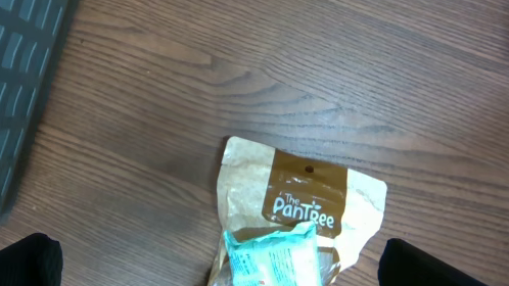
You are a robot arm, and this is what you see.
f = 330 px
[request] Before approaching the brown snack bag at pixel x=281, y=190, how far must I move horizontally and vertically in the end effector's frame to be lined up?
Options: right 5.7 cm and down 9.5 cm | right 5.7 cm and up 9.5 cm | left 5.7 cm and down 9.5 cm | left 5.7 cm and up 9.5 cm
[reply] right 5.7 cm and down 9.5 cm
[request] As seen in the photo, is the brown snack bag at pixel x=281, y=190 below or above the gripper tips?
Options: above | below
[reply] above
